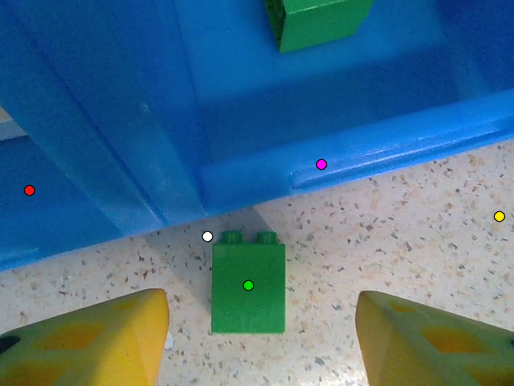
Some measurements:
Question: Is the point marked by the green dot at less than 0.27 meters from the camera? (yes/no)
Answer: yes

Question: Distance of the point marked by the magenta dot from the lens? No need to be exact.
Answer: 0.10 meters

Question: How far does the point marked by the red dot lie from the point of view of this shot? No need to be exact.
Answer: 0.15 meters

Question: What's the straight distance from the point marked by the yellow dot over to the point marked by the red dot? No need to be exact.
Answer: 0.23 meters

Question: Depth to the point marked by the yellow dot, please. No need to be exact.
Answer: 0.15 meters

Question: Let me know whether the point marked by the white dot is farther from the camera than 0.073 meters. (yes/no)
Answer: yes

